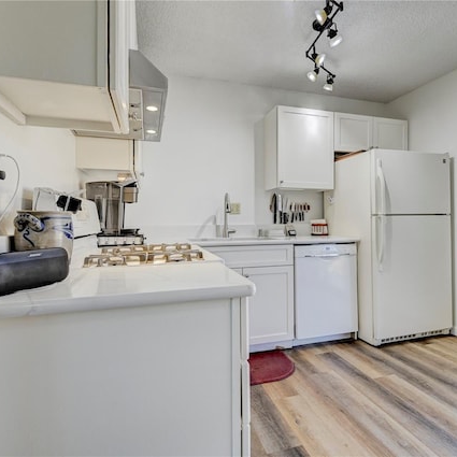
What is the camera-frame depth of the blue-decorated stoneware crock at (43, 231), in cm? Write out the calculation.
Opposite edges: (13, 234), (74, 234)
True span across the view ~ 18.5 cm
Span in pixels = 74 - 13 = 61 px
Focal length ~ 300 px
Depth = focal length * true span / span in pixels = 300 * 18.5 / 61 = 91.0 cm
